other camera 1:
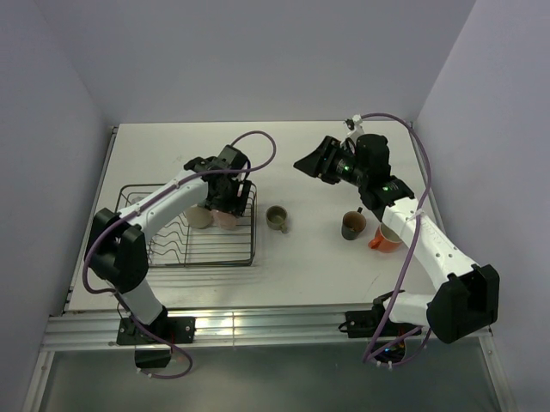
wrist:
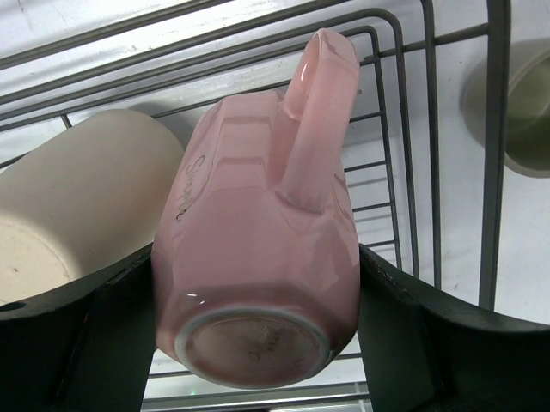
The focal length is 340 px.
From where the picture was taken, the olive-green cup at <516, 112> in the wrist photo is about 0.199 m away.
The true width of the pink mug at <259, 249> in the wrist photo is 0.064 m.
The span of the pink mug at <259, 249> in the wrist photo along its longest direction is 0.112 m.
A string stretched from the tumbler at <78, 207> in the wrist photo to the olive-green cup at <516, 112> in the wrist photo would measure 0.238 m.
